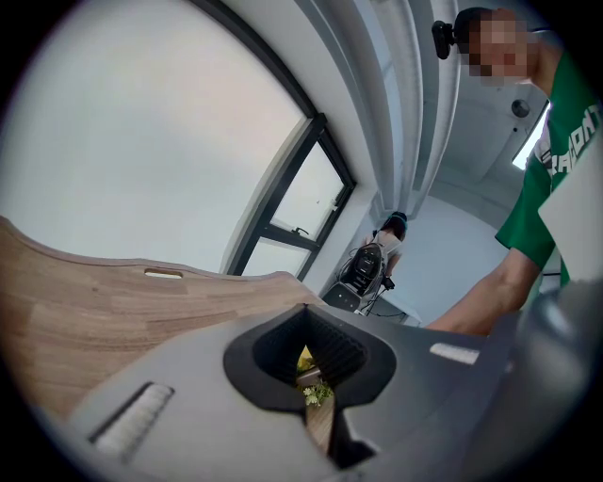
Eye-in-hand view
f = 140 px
The spot at (x=427, y=194) sits 1.26 m from the camera.
Comparing the spot at (x=237, y=289) and the spot at (x=425, y=222), the smaller distance from the camera belongs to the spot at (x=237, y=289).
In camera coordinates, the spot at (x=346, y=166) has a depth of 1.29 m.
The spot at (x=199, y=311) sits 0.30 m from the camera.
The spot at (x=427, y=194) and the spot at (x=344, y=179) sit about 0.97 m from each other.
From the viewpoint of this photo, the spot at (x=328, y=147) is 0.98 m away.
